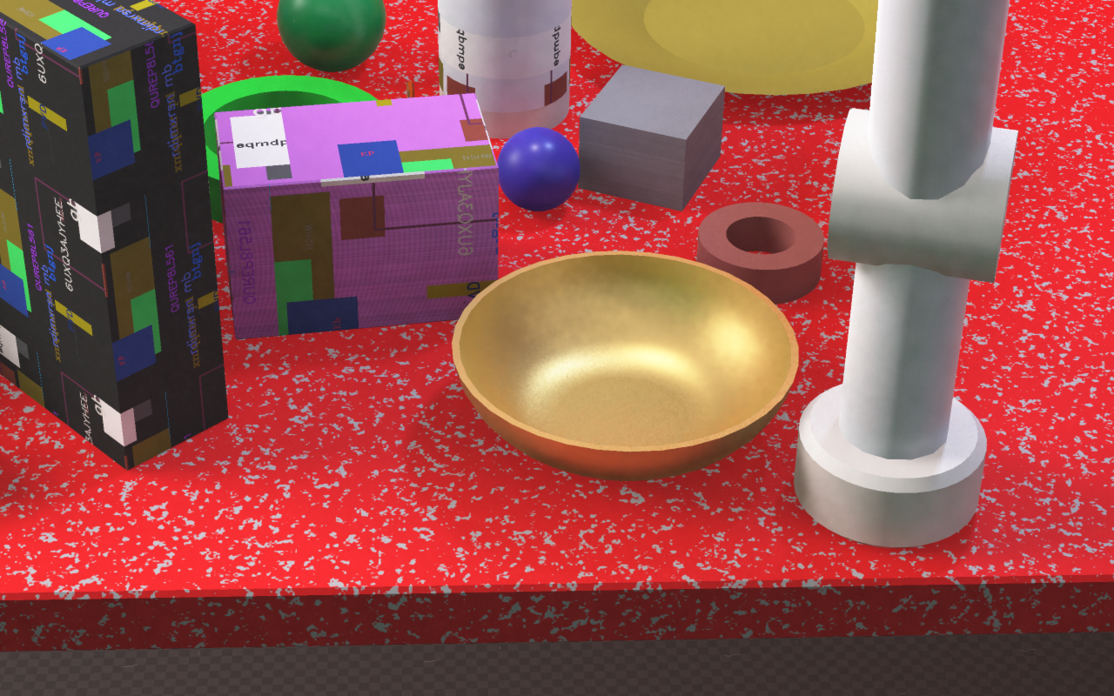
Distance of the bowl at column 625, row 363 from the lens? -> 98.9 centimetres
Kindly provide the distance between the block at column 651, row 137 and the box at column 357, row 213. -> 17.1 centimetres
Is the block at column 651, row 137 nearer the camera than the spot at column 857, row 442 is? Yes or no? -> no
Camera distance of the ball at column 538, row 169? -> 107.0 centimetres
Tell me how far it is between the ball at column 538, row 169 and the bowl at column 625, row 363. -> 12.7 centimetres
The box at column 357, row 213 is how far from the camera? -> 97.9 centimetres
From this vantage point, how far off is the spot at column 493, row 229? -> 99.6 centimetres
